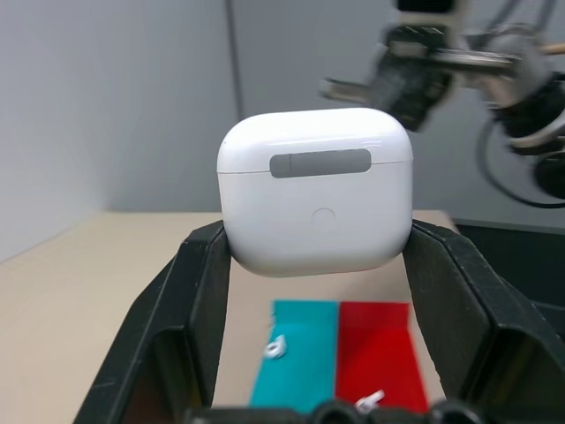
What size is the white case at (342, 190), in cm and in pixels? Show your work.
Actual size ≈ 4.9 cm
Edges: (221, 198), (412, 186)
Size in the image = sqrt((412 - 221)^2 + (198 - 186)^2) = 191 px
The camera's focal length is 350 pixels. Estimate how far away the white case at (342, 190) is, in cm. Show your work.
Depth = focal length * actual size / size in the image = 350 * 4.9 / 191 = 9.0 cm
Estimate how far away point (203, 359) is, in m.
0.065
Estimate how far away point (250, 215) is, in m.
0.088
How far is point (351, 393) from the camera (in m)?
0.280
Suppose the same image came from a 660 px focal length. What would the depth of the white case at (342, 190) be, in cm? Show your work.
Depth = focal length * actual size / size in the image = 660 * 4.9 / 191 = 16.9 cm
